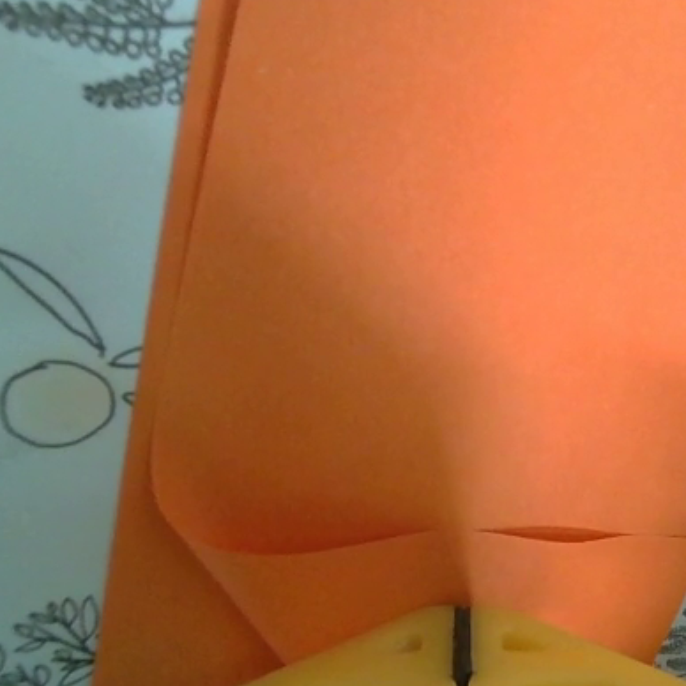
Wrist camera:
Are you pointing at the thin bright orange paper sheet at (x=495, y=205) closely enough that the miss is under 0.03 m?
no

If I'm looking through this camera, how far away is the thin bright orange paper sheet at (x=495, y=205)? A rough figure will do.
0.08 m

